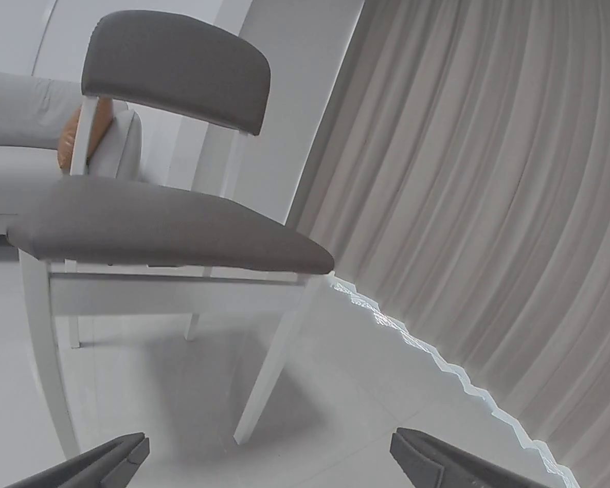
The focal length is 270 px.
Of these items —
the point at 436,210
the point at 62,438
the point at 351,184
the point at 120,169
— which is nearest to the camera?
the point at 62,438

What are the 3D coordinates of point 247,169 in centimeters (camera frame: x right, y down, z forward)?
(-40.5, -55.6, 194.5)

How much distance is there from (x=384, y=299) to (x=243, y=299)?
4.627 feet

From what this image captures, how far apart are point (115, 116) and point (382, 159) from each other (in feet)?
5.030

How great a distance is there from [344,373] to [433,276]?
2.754ft

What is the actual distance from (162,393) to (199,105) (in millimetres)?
642

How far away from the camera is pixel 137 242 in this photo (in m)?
0.199

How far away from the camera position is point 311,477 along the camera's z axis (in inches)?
17.05

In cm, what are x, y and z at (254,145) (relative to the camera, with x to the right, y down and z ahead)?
(-34.4, -72.2, 191.5)

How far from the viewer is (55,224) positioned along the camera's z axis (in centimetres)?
16.3

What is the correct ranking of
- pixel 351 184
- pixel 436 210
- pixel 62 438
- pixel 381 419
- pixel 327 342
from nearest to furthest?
pixel 62 438 → pixel 381 419 → pixel 327 342 → pixel 436 210 → pixel 351 184

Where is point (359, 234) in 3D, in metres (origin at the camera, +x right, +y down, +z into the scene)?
(0.356, -0.068, 1.780)

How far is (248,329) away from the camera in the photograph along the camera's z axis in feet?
2.954

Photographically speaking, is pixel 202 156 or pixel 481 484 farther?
pixel 202 156

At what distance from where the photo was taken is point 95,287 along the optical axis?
197 mm

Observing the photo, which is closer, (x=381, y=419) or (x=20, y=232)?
(x=20, y=232)

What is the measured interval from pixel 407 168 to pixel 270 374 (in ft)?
5.194

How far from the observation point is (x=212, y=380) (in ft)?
1.975

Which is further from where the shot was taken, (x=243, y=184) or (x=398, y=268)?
(x=243, y=184)

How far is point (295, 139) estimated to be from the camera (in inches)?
84.24

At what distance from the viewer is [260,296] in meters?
0.334

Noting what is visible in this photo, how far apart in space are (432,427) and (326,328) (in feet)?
1.939

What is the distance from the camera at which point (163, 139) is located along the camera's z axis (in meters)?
1.093
